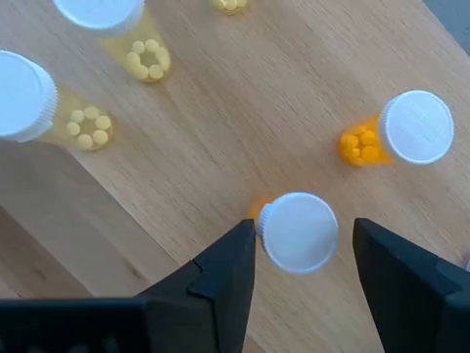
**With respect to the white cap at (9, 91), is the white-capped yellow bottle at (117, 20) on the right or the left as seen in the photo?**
right

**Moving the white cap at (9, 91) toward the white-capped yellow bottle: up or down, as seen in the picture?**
up

